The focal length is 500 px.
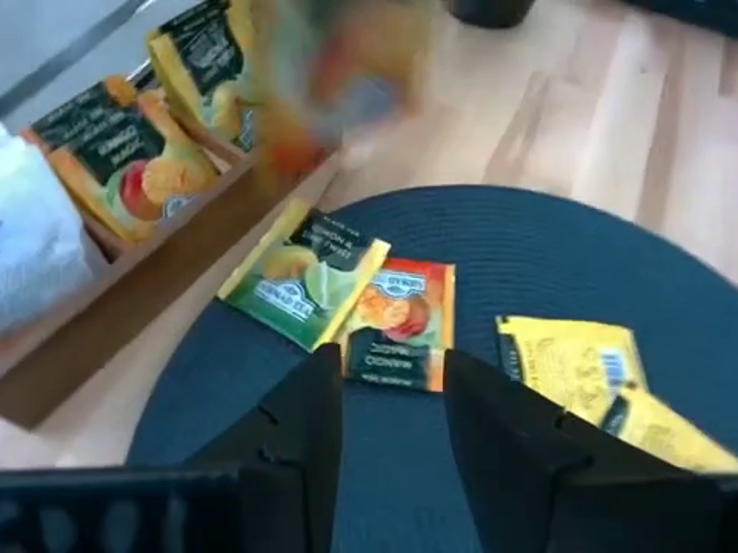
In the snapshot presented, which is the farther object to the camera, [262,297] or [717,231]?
[717,231]

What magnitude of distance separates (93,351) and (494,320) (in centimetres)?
20.4

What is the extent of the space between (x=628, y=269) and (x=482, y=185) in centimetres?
10.3

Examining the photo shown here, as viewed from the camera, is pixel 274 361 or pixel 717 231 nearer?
pixel 274 361

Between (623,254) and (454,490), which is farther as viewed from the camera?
(623,254)

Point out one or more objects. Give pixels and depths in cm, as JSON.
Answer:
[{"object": "brown wooden tray", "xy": [137, 268], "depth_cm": 22.4}]

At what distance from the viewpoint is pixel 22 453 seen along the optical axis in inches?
8.46

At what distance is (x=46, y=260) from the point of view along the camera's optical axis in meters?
0.208

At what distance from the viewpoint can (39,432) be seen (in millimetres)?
220

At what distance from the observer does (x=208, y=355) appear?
0.810 ft

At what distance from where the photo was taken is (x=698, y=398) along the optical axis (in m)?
0.266

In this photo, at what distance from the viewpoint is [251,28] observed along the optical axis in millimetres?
286

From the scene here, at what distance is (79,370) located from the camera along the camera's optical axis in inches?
8.86

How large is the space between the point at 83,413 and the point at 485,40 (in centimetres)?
39.6

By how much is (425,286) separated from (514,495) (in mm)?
207

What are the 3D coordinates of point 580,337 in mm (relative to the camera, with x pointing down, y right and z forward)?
(33, 115, 274)

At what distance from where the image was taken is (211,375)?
0.793 feet

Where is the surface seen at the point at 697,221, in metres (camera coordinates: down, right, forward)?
(-0.036, 0.218, 0.335)
